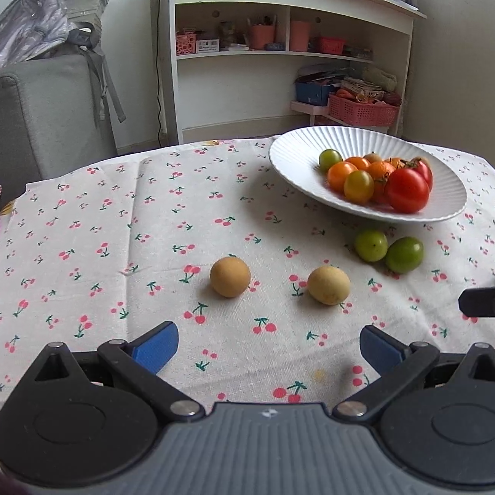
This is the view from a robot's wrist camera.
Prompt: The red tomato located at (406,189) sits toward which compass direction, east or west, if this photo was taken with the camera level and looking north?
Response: East.

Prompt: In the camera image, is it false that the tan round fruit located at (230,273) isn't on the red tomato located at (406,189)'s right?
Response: No.

